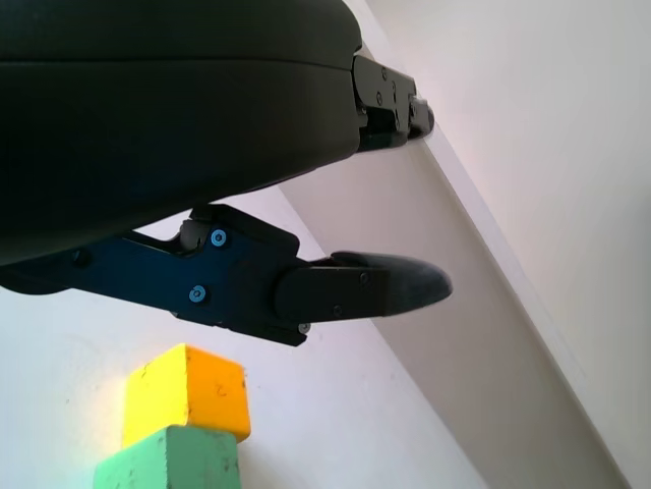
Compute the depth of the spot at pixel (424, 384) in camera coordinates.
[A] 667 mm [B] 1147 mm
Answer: [A] 667 mm
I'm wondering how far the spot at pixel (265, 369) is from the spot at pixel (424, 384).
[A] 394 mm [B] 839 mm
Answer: [A] 394 mm
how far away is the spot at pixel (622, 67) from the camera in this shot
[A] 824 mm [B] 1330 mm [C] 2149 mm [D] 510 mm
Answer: [D] 510 mm
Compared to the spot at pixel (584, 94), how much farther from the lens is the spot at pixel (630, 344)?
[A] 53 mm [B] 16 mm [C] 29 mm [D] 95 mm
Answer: [D] 95 mm
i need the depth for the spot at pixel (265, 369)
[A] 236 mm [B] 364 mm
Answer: [B] 364 mm
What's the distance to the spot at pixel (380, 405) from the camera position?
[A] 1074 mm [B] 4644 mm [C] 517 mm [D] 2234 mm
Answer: [C] 517 mm
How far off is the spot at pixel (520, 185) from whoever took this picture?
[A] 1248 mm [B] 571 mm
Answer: [B] 571 mm
